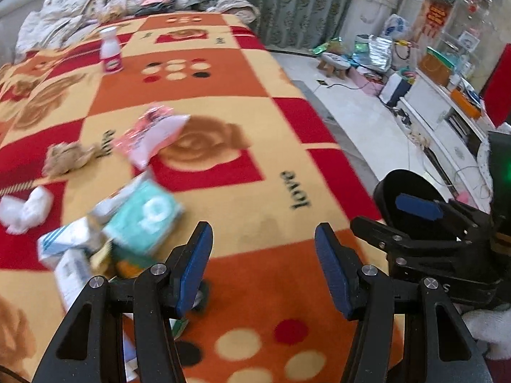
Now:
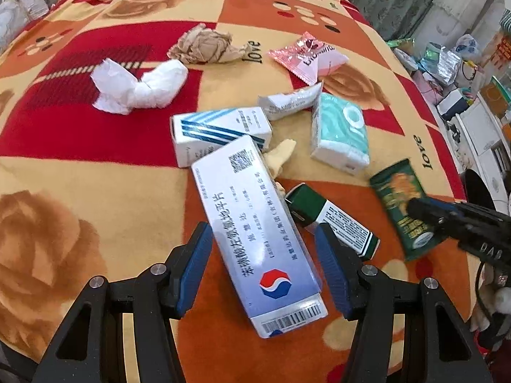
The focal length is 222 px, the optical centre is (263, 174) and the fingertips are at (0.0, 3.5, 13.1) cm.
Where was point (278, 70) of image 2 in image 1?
[122, 159]
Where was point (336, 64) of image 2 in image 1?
[174, 131]
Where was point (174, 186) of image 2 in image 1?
[50, 283]
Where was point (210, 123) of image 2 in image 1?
[55, 241]
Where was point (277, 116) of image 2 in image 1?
[106, 218]
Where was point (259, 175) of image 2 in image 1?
[76, 278]
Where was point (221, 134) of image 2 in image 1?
[60, 249]
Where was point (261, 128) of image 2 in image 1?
[81, 238]
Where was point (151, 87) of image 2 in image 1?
[28, 214]
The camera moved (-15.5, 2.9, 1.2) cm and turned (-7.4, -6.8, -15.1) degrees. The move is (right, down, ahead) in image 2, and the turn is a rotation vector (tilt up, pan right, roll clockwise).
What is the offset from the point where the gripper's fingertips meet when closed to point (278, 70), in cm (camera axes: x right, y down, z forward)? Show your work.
In image 1: (122, 159)
Lens distortion: too large to triangulate
Depth by eye ≈ 24.4 cm
Right of the camera ≈ 1.7 cm
Down from the camera ≈ -12.4 cm
From the fingertips = (right, down, depth) - fingertips = (1.7, -12.4, 24.4) - (0.0, 3.5, 13.1) = (1.7, -15.9, 11.3) cm
Between the fingers? no
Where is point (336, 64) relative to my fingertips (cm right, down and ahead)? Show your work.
In image 1: (174, 131)
Lens distortion: too large to triangulate
Depth by eye ≈ 25.0 cm
Right of the camera ≈ 9.3 cm
Down from the camera ≈ -14.2 cm
From the fingertips = (right, down, depth) - fingertips = (9.3, -14.2, 25.0) - (0.0, 3.5, 13.1) = (9.3, -17.7, 11.9) cm
Between the fingers? no
